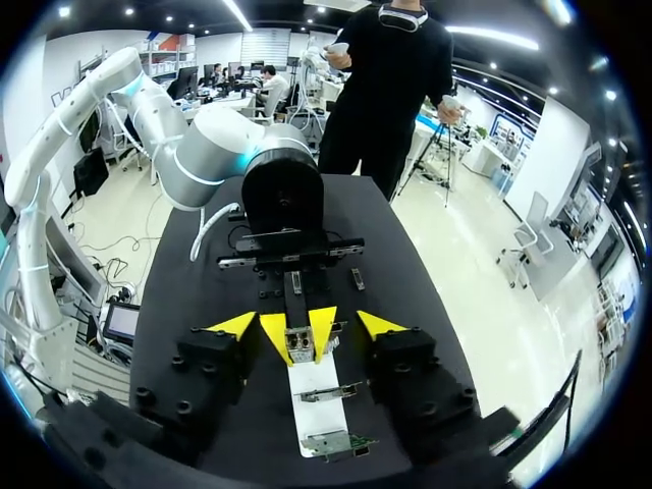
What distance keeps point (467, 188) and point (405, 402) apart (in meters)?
3.765

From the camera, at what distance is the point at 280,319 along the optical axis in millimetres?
141

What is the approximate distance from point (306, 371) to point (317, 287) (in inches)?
9.16

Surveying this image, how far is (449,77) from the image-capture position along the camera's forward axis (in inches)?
21.90

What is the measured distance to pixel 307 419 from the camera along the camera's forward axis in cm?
25.0

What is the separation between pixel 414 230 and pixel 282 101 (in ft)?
7.519

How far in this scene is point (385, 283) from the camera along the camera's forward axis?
45.4 centimetres

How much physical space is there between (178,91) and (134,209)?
4.595 feet

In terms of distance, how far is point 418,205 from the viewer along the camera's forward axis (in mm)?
2163

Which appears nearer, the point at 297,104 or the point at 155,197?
the point at 155,197

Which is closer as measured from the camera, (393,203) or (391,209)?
(391,209)

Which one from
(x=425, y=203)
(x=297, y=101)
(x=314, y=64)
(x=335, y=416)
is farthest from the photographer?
(x=297, y=101)

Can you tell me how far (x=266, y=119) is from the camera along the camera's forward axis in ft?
6.672

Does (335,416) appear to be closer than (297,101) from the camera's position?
Yes

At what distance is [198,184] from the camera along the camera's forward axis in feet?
0.918

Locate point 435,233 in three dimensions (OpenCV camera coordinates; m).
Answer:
(1.184, -0.041, 1.869)

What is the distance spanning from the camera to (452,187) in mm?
2582

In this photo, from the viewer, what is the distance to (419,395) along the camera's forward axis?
0.167ft

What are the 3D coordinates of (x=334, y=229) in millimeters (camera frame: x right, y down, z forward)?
(53, -21, 553)

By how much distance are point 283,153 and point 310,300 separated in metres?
0.115

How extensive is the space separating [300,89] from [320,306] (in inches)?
110.97

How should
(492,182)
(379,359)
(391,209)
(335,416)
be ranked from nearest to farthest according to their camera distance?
(379,359) < (335,416) < (391,209) < (492,182)

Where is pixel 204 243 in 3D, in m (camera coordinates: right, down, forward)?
(-0.263, 0.014, 0.470)
